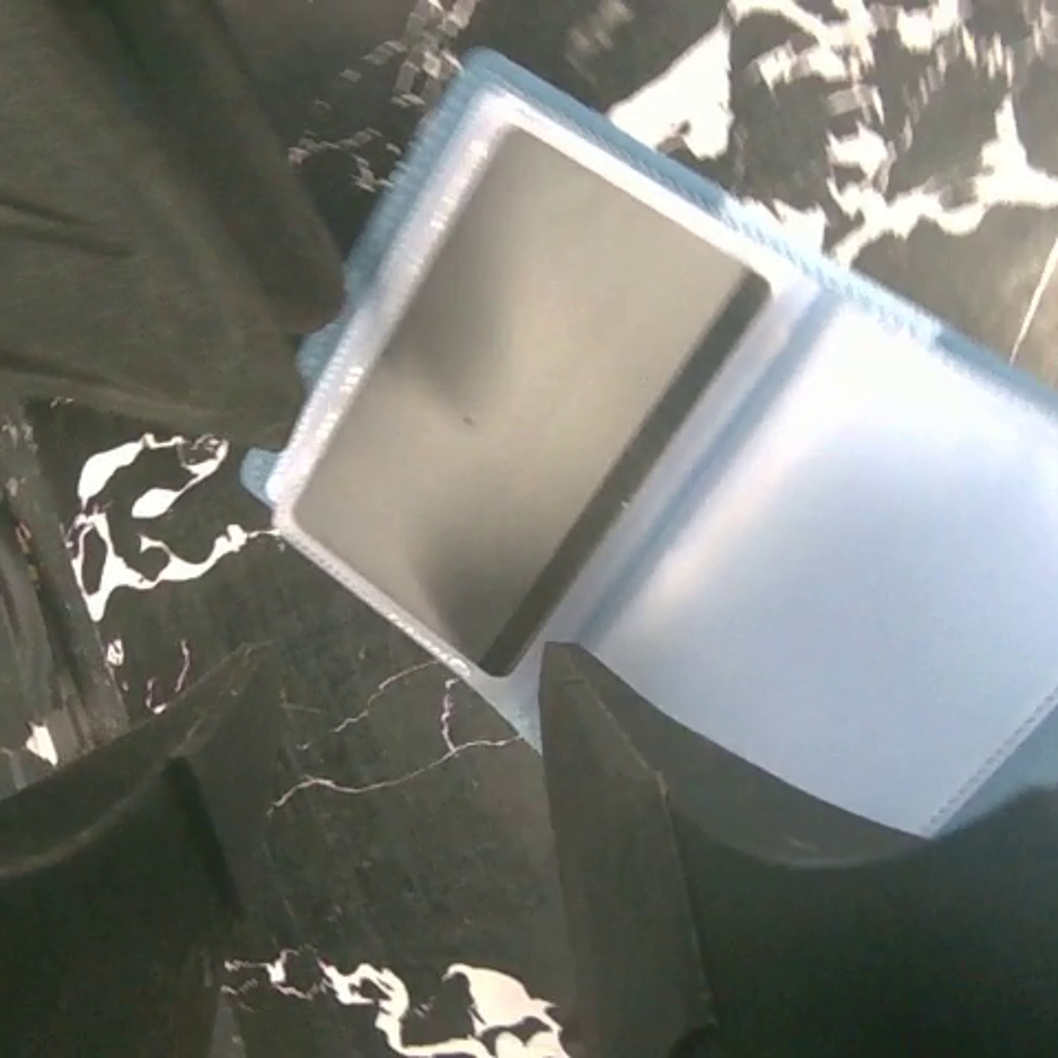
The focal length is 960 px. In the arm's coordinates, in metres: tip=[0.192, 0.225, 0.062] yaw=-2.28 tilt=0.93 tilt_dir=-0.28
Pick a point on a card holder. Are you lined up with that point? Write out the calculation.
Card holder: at (655, 452)
Where the gripper would land if lowered vertically: (474, 620)
Gap right in the picture ≈ 0.035 m
Gap up in the picture ≈ 0.030 m
Picture right, in the arm's axes = (cos(yaw), sin(yaw)) = (cos(-2.28), sin(-2.28)) = (-0.651, -0.759)
Picture up, in the arm's axes = (-sin(yaw), cos(yaw)) = (0.759, -0.651)
Move = gap right × picture right + gap up × picture up = 0.035 × (-0.651, -0.759) + 0.030 × (0.759, -0.651) = (0.000, -0.046) m
New position = tip + move = (0.192, 0.225) + (0.000, -0.046) = (0.192, 0.179) m
Length of the move = √(0.000² + (-0.046)²) = 0.046 m
Lined up (within 0.02 m)? 0.046 ≥ 0.02, so no
